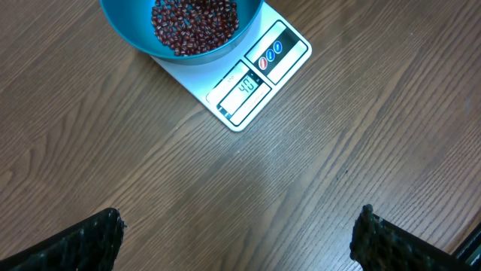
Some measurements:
How far do I need to slide sideways to line up with the white scale at pixel <234, 83> in metres?
left: 0.009
how much further does the gripper need to advance to be level with the white scale at pixel <234, 83>
(in metres)
0.238
